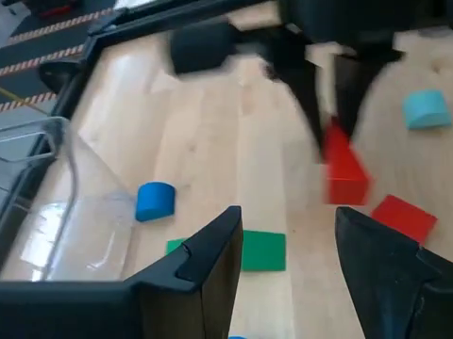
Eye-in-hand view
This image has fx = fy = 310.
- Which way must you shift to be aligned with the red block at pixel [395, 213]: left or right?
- Horizontally, the red block at pixel [395, 213] is offset from the gripper to the right.
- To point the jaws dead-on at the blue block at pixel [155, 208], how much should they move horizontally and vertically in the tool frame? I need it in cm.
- The alignment correction needed for the blue block at pixel [155, 208] in gripper coordinates is 10.8 cm left and 7.2 cm down.
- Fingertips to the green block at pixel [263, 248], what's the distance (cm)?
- The green block at pixel [263, 248] is located 14.0 cm from the end effector's fingertips.
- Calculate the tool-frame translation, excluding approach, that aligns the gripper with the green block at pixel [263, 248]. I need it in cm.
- Aligning the claw with the green block at pixel [263, 248] in the gripper frame takes 0.8 cm left and 8.4 cm down.
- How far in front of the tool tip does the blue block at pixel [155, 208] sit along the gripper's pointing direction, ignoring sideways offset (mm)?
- Along the gripper's pointing direction, the blue block at pixel [155, 208] lies ahead of the fingertips by 156 mm.
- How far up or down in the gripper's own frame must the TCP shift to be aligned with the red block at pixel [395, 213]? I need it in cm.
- The up/down move of the end effector in its own frame that lines it up with the red block at pixel [395, 213] is 4.6 cm down.
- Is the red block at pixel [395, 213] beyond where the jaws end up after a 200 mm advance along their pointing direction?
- no
